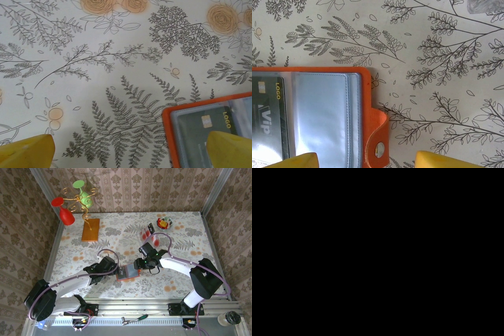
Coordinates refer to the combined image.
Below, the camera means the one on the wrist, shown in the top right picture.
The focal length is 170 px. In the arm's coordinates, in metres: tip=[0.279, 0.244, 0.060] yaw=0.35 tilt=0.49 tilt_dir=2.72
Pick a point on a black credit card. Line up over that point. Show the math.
Black credit card: pixel (264, 117)
Spot straight below the gripper: (382, 139)
Offset right in the picture ≈ -0.119 m
Offset up in the picture ≈ 0.008 m
Picture right, in the arm's axes = (cos(yaw), sin(yaw)) = (cos(0.35), sin(0.35)) = (0.939, 0.343)
Picture up, in the arm's axes = (-sin(yaw), cos(yaw)) = (-0.343, 0.939)
Move = offset right × picture right + offset up × picture up = -0.119 × (0.939, 0.343) + 0.008 × (-0.343, 0.939) = (-0.114, -0.033) m
New position = tip + move = (0.279, 0.244) + (-0.114, -0.033) = (0.165, 0.211) m
Length of the move = √((-0.114)² + (-0.033)²) = 0.119 m
Lined up already (within 0.02 m)? 0.119 ≥ 0.02, so no
